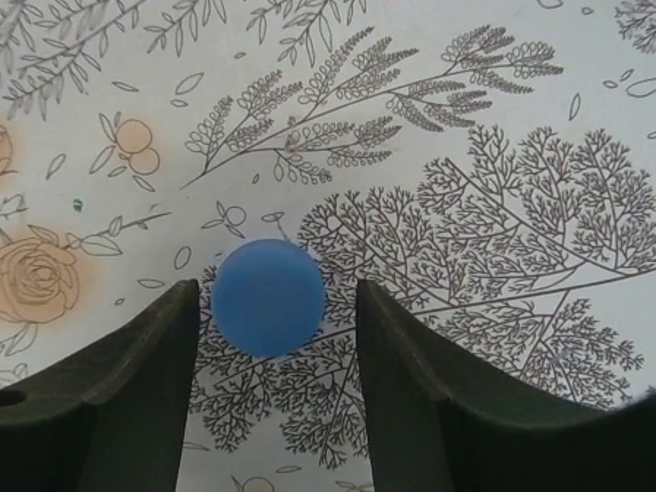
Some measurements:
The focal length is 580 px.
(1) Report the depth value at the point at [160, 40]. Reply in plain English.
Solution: It's about 15.4 centimeters away.
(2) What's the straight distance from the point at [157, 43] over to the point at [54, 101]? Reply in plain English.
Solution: Best guess: 3.4 centimeters.
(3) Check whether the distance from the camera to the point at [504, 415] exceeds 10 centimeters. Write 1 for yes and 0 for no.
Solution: 0
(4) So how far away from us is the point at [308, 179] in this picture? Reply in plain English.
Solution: It's about 16.5 centimeters away.
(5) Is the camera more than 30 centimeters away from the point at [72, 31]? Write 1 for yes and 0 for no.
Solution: 0
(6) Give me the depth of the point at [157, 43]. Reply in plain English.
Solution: About 15.4 centimeters from the camera.
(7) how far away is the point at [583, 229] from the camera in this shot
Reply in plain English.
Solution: It's 17.5 centimeters away.
